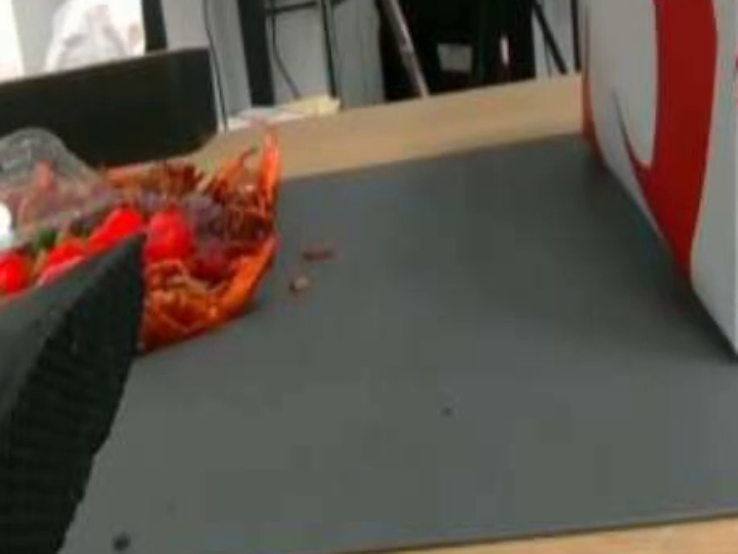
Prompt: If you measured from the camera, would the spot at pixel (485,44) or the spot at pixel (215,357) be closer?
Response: The spot at pixel (215,357)

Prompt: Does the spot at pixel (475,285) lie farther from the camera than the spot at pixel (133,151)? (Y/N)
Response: N

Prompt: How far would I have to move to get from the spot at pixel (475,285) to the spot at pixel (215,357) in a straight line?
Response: 12.2 cm

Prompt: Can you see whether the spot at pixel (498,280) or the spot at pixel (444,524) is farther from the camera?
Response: The spot at pixel (498,280)

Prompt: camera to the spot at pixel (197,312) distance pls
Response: 38.2 cm

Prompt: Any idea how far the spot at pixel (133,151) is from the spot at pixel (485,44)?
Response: 164.4 cm

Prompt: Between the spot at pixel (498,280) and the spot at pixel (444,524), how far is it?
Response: 15.6 cm

